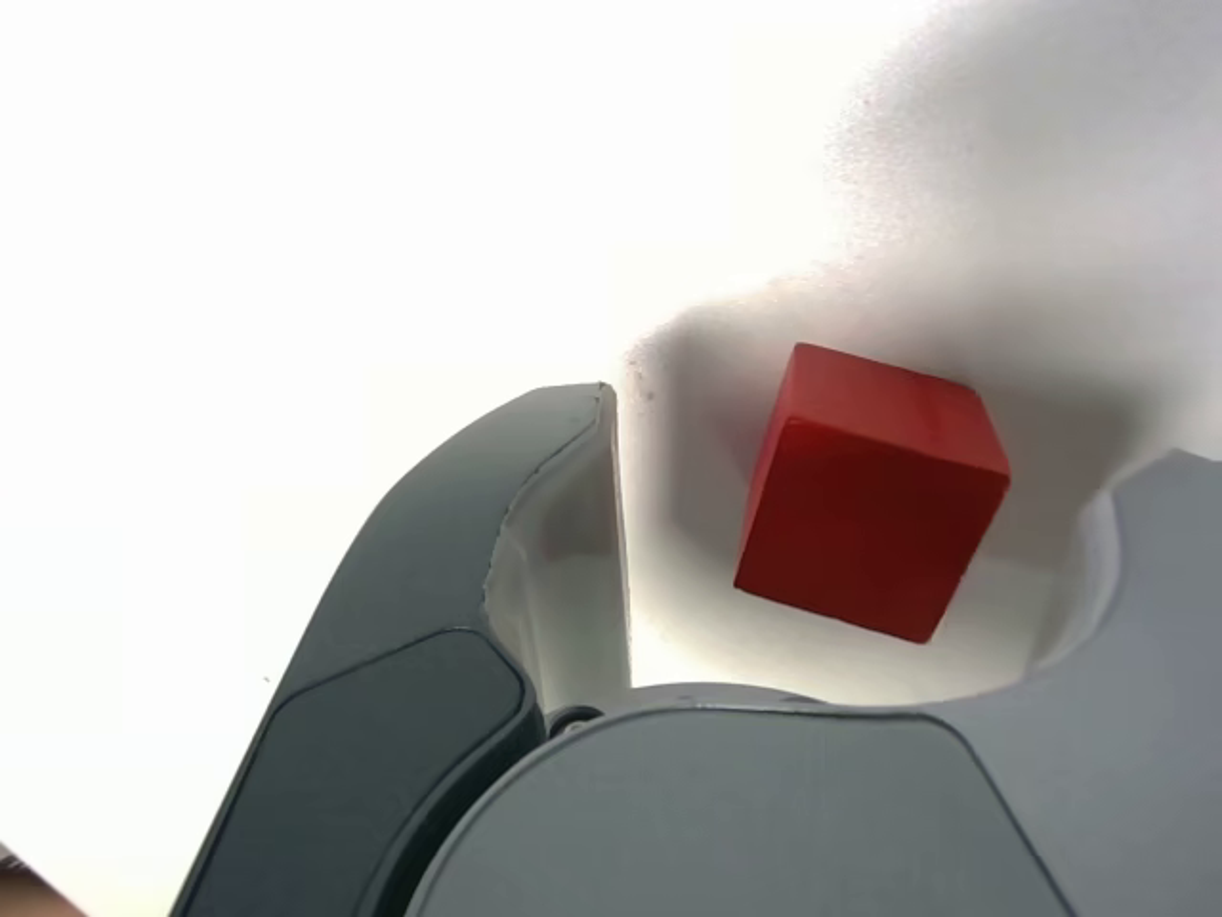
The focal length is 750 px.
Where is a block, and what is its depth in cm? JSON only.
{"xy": [881, 482], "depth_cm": 12.6}
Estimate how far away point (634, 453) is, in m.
0.186
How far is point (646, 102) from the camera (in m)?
0.145
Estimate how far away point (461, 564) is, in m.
0.083
